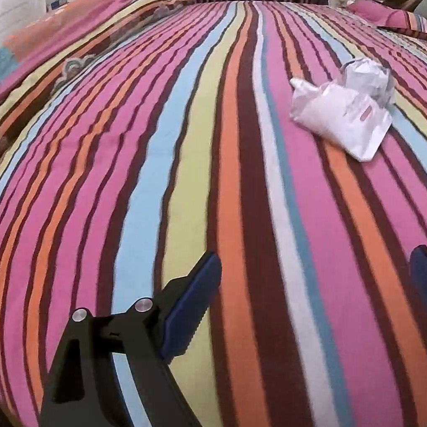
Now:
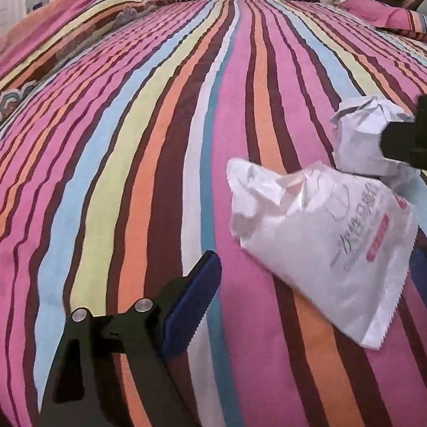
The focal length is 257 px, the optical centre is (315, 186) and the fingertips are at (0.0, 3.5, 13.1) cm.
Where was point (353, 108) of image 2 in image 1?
[352, 61]
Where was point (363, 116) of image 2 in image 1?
[358, 64]
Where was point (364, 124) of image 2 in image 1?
[359, 68]
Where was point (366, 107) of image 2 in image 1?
[360, 61]
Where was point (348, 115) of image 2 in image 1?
[350, 64]
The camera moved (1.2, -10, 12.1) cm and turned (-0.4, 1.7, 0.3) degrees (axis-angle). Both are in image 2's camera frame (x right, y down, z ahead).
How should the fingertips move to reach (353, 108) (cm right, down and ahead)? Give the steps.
Same point in image 1: (352, 61)
Lens distortion: too large to triangulate
Depth ≈ 15.6 cm
Right of the camera ≈ 2.4 cm
Down from the camera ≈ -5.0 cm
From the fingertips = (right, down, depth) - fingertips = (2.4, -5.0, 15.6) - (0.0, 3.5, 13.1) = (2.4, -8.5, 2.5) cm
Between the fingers? no
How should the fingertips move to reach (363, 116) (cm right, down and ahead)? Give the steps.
Same point in image 1: (358, 64)
Lens distortion: too large to triangulate
Depth ≈ 15.1 cm
Right of the camera ≈ 3.0 cm
Down from the camera ≈ -4.3 cm
From the fingertips = (right, down, depth) - fingertips = (3.0, -4.3, 15.1) - (0.0, 3.5, 13.1) = (3.0, -7.8, 2.0) cm
Between the fingers? no
